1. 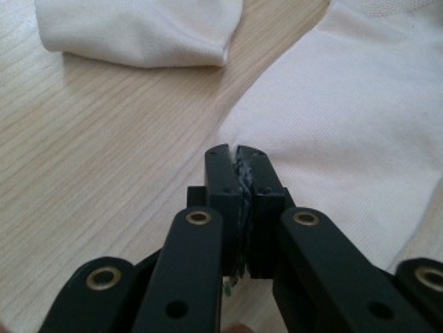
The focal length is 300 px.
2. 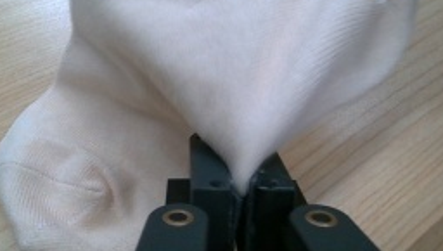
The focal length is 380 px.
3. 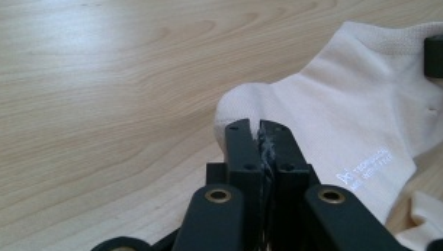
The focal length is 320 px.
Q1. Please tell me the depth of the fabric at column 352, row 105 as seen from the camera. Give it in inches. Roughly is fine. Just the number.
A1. 7

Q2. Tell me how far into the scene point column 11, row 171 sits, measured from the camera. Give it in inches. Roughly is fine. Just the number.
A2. 6

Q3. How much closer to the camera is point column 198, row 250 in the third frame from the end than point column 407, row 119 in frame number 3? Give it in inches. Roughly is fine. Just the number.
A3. 4

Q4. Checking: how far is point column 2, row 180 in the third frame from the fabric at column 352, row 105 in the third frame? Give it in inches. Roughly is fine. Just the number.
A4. 7

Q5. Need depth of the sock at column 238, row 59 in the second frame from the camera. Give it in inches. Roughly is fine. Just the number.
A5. 3

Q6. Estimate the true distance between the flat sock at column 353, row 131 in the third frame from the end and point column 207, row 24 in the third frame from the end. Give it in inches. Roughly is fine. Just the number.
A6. 3

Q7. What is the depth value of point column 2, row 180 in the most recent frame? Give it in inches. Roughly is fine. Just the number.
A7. 6

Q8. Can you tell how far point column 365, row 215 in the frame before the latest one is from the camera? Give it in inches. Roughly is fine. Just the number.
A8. 5

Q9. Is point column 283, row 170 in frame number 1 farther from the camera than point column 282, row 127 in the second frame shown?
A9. yes

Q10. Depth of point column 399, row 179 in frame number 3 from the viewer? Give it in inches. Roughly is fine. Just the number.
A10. 6

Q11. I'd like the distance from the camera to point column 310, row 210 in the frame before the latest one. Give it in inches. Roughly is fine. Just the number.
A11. 3

